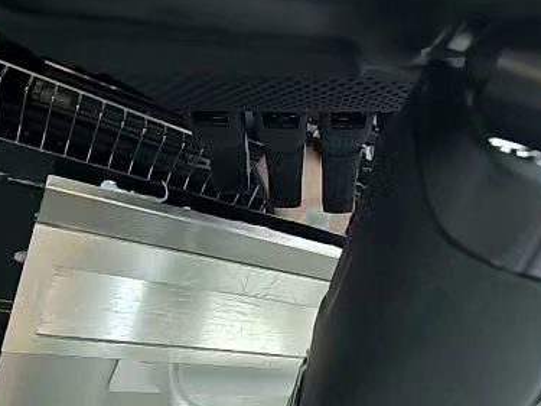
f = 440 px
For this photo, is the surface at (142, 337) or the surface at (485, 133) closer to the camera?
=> The surface at (485, 133).
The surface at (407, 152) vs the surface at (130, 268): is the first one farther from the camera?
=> Nope.
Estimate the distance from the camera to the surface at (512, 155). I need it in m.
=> 0.060m.
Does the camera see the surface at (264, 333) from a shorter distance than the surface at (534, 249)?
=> Nope.
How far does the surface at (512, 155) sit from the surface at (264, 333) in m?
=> 0.242m.
